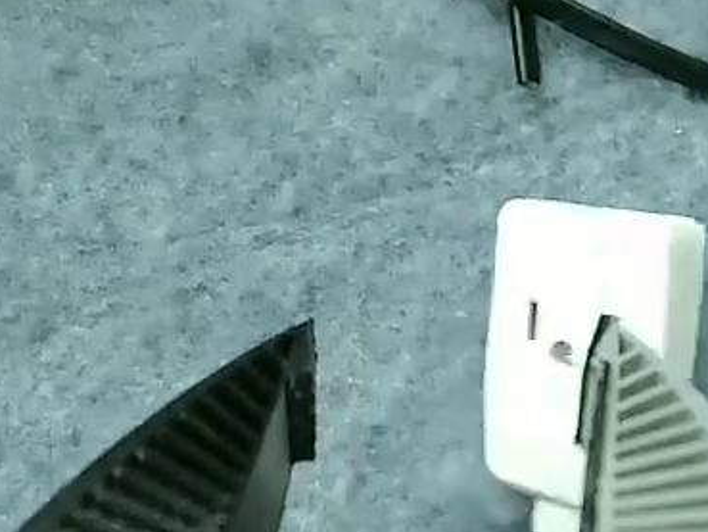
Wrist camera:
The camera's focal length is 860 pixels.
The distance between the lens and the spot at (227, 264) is 17cm.
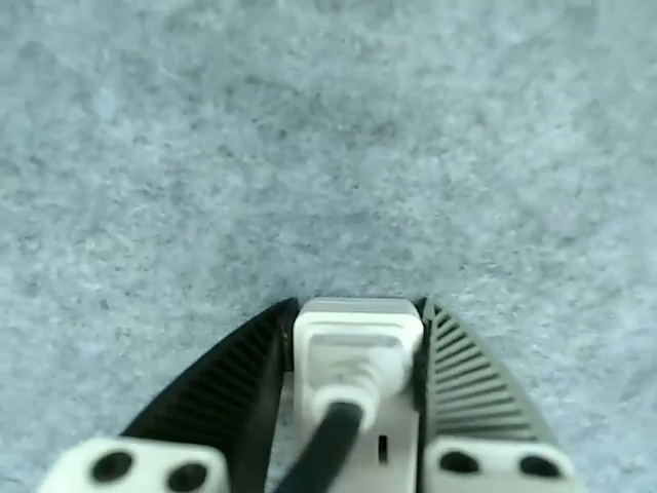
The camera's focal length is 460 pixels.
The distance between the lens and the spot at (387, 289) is 12cm.
